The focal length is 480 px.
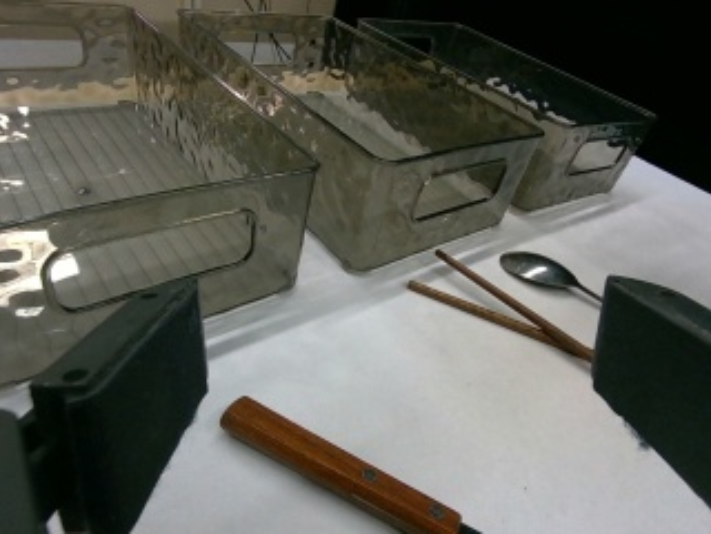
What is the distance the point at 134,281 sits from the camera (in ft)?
0.81

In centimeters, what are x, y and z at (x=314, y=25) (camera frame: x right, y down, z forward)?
(-4.1, -24.0, 47.9)

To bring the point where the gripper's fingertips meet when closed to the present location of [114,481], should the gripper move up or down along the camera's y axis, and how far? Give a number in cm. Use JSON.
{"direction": "down", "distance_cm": 2.1}

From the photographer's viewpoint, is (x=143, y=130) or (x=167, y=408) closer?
(x=167, y=408)

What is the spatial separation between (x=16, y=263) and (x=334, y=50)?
16.10 inches

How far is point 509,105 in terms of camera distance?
1.232ft

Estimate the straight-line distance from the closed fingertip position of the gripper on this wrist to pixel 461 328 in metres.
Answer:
0.17

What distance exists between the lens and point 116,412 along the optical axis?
0.06m

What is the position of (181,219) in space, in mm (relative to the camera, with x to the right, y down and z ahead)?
(-69, -19, 192)

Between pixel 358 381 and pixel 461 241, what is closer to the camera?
pixel 358 381

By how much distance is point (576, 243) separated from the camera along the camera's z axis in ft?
1.23

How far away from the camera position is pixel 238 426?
0.619 feet

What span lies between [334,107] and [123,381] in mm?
466

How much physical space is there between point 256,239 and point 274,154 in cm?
5.2

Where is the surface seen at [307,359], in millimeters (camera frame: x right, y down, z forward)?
(-23, 44, 233)

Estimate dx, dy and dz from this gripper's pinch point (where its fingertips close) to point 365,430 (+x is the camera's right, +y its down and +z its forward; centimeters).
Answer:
(-0.7, 6.3, 9.5)

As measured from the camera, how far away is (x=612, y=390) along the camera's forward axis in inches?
3.38

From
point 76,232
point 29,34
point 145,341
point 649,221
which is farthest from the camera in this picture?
point 649,221

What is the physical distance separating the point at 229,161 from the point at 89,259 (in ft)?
0.32

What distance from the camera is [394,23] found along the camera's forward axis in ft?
1.74

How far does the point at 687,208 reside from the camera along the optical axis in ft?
1.55

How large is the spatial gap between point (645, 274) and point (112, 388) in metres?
0.39

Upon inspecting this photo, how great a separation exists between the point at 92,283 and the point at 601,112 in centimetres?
45.5

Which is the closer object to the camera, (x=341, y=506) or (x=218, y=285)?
(x=341, y=506)

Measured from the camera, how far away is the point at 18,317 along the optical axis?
17.4 cm

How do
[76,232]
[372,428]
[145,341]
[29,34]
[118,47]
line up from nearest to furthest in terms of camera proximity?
1. [145,341]
2. [76,232]
3. [372,428]
4. [29,34]
5. [118,47]

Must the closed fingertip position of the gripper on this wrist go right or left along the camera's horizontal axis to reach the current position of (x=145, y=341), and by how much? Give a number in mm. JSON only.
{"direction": "left", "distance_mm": 42}
